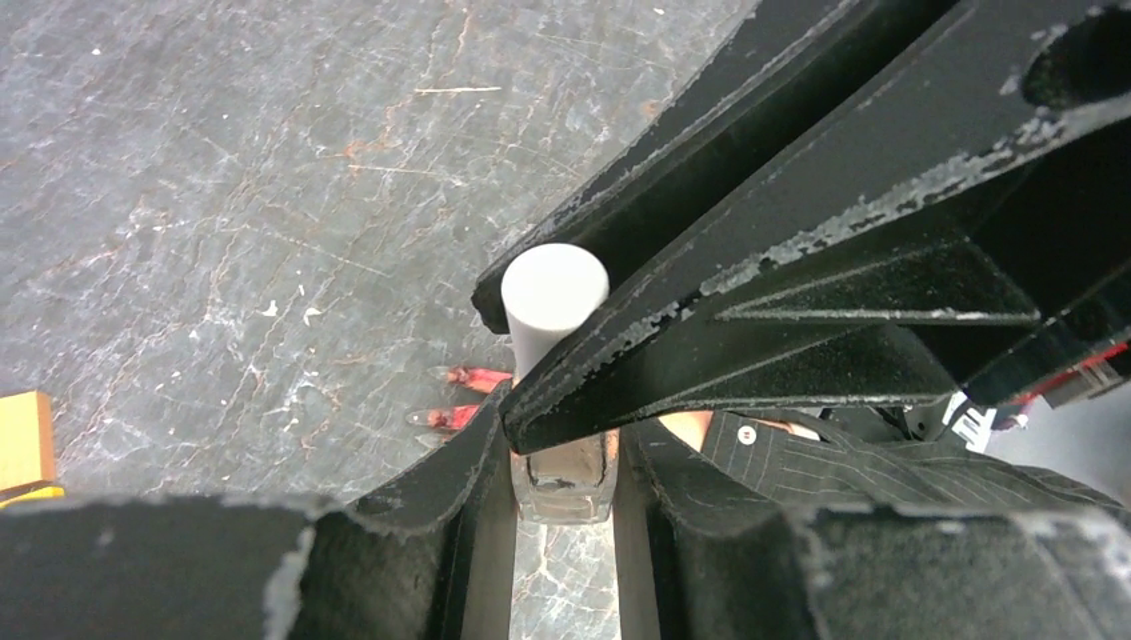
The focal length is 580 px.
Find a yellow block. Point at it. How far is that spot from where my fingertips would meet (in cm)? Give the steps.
Where the fingertips would meet: at (567, 394), depth: about 14.9 cm
Yellow block: at (26, 410), depth: about 30.9 cm
Forward = object depth - fingertip depth = 30.9 - 14.9 = 16.0 cm
Right of the fingertips: about -29.5 cm
Down from the fingertips: about 2.9 cm
Distance = sqrt(forward^2 + right^2 + down^2) = sqrt(16.0^2 + (-29.5)^2 + 2.9^2) = 33.7 cm
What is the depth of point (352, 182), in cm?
41.8
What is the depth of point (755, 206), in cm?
6.9
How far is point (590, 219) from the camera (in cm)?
8.5
